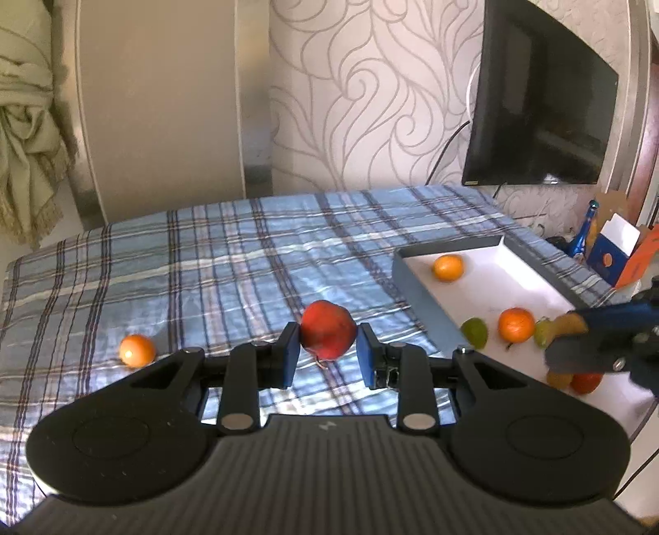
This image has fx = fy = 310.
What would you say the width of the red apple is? about 3 centimetres
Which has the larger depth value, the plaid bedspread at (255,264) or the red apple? the plaid bedspread
